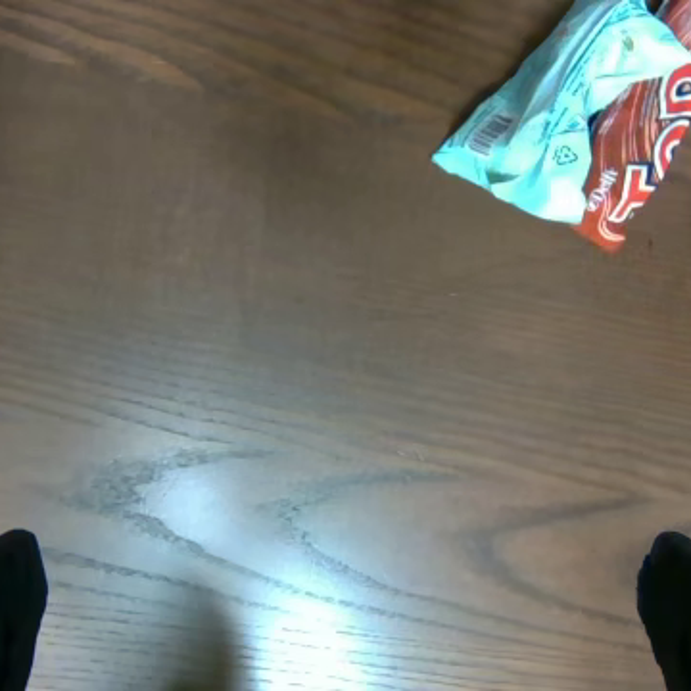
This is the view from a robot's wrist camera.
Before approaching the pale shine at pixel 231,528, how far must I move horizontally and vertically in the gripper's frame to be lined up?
You'd move 59 mm left and 165 mm down.
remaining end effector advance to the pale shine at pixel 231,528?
Around 189 mm forward.
